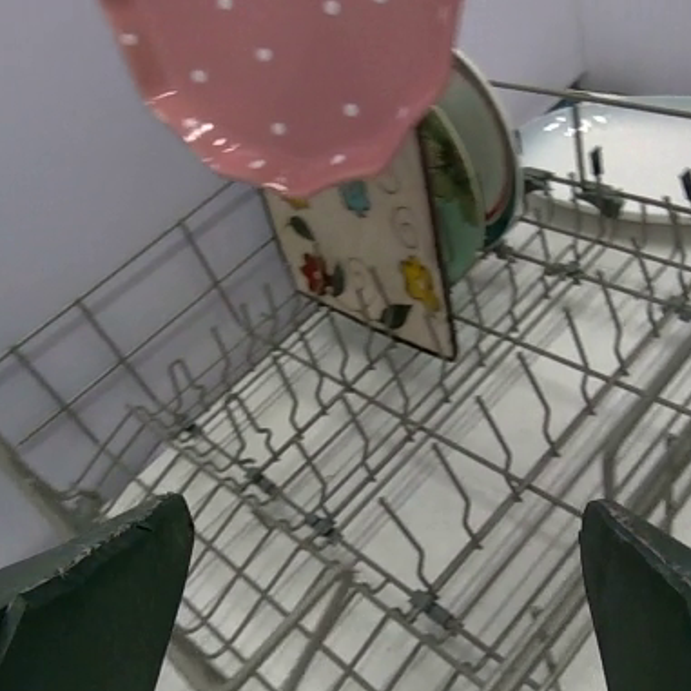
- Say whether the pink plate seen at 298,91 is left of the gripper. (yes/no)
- yes
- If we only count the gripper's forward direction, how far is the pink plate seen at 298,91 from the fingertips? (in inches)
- 10.8in
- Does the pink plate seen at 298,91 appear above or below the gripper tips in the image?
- above
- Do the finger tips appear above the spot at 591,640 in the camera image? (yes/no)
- yes
